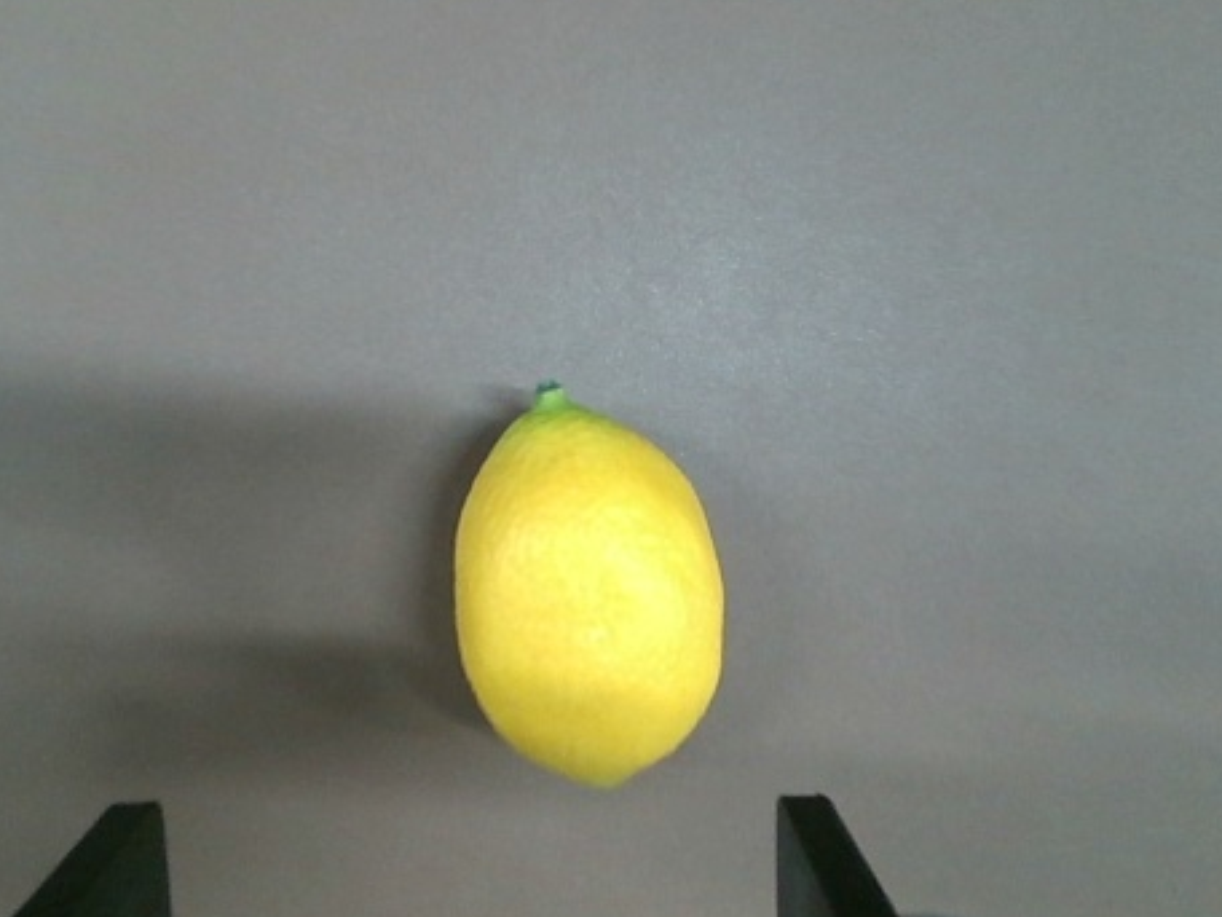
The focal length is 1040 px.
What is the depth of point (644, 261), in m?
0.264
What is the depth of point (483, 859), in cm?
27.2
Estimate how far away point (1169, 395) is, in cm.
27.6
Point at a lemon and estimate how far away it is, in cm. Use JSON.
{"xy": [585, 567], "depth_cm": 20.9}
